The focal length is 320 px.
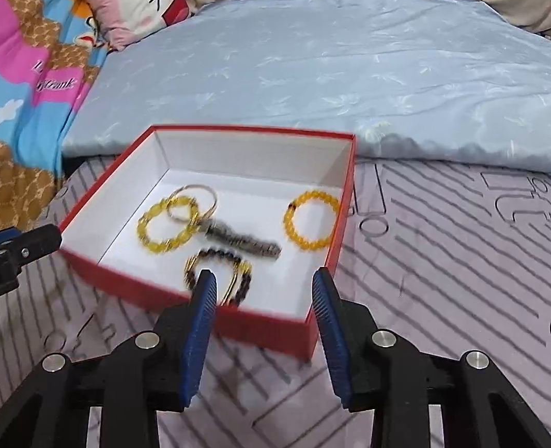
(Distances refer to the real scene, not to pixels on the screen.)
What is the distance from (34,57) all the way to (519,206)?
0.837 meters

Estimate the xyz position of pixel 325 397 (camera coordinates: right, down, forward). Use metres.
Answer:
(0.034, 0.117, 0.191)

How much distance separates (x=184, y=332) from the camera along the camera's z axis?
0.282 ft

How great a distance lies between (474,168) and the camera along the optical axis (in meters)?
0.317

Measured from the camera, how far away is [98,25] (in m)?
0.670

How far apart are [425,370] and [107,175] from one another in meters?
0.313

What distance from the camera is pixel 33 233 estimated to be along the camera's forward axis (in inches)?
6.24

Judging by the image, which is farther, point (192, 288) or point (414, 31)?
point (414, 31)

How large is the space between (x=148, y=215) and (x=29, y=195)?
250 millimetres

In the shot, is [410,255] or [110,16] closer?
[410,255]

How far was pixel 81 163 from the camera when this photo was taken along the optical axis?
0.433 metres

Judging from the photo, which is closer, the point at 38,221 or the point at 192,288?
the point at 192,288

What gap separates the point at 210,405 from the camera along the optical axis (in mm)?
194

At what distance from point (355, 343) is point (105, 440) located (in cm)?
6.7

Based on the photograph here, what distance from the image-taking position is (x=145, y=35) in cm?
74.5

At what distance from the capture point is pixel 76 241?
0.844 ft

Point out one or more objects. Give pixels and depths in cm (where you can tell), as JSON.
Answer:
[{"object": "dark bead bracelet", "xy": [218, 260]}, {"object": "red box", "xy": [138, 287], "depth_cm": 20.3}]

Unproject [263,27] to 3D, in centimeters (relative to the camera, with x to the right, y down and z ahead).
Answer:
(-2.4, -46.0, 65.3)
